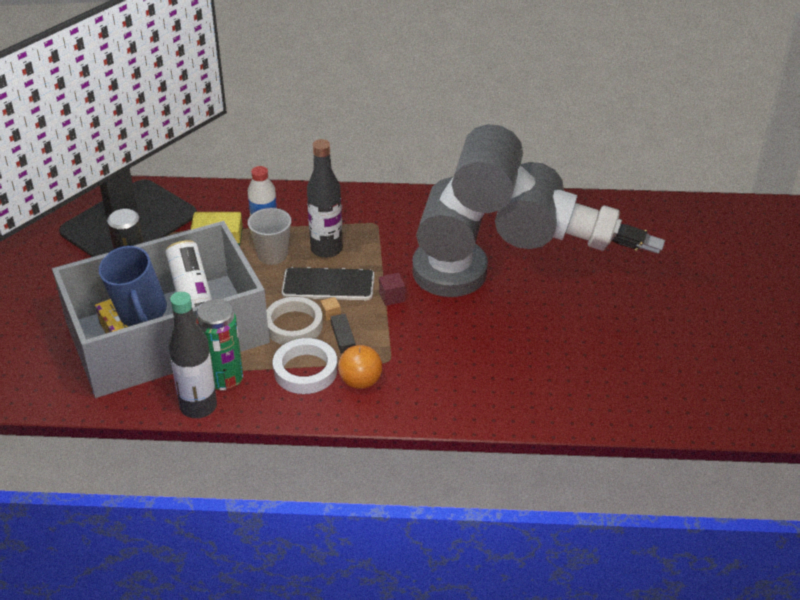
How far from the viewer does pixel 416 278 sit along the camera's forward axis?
2106 millimetres

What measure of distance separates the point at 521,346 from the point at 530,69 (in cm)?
243.7

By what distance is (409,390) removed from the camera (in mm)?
1922

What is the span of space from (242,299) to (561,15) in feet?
9.753

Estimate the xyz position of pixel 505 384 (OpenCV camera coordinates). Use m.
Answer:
(0.173, 0.138, 1.932)

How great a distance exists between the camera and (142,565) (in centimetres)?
166.4

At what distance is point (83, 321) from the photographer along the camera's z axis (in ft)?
6.679

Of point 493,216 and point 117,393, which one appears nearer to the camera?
point 117,393

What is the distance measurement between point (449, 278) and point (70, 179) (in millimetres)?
687

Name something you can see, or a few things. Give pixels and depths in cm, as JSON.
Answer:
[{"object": "jar", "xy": [221, 341], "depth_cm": 184.1}]

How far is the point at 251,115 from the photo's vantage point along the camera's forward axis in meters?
4.021

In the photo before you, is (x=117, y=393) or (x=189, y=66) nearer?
(x=117, y=393)

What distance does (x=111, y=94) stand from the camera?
80.97 inches

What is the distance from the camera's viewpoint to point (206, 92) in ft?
7.339

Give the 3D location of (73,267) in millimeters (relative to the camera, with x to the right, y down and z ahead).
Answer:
(-544, -54, 1967)

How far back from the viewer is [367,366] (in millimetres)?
1883

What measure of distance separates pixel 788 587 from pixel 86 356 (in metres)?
1.092

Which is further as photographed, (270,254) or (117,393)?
(270,254)
